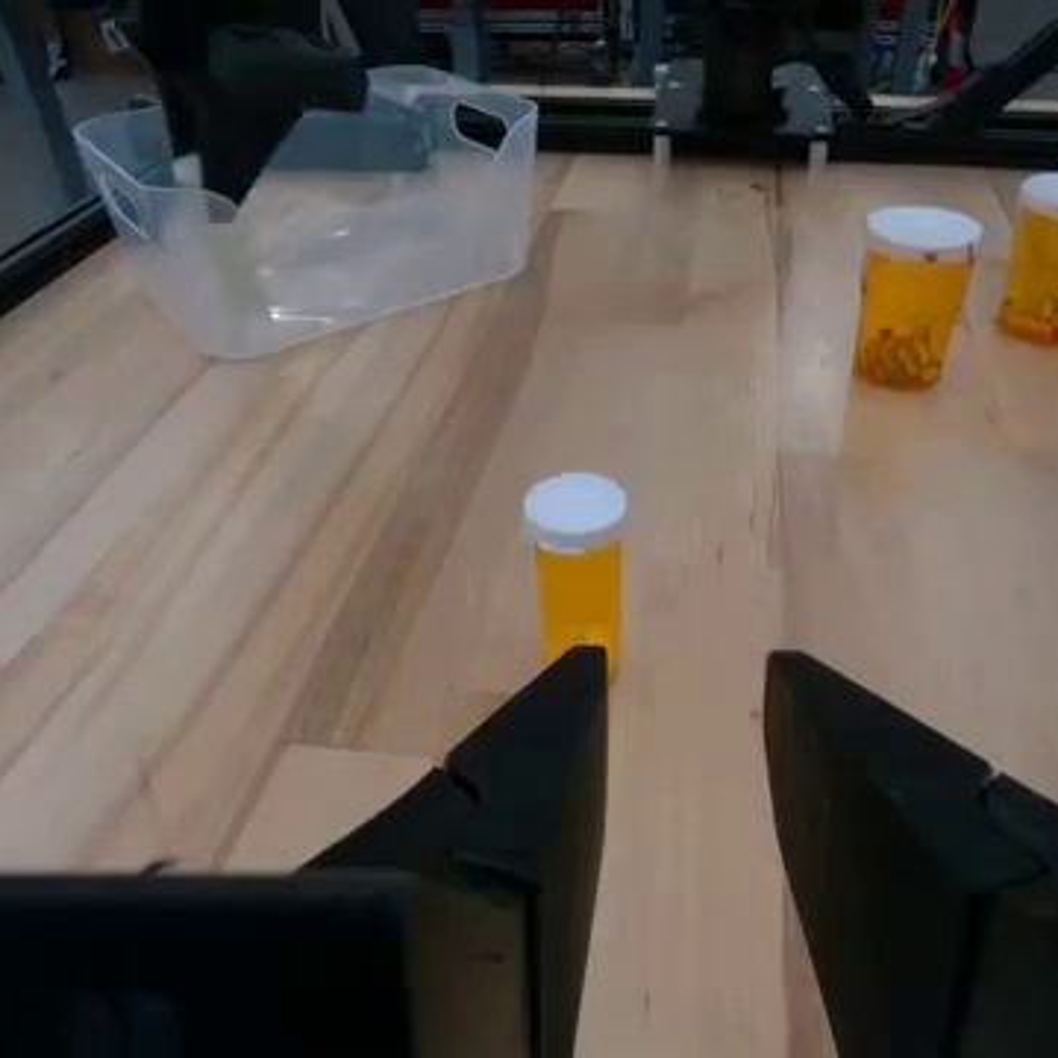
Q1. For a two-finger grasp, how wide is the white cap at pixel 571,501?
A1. 2.6 cm

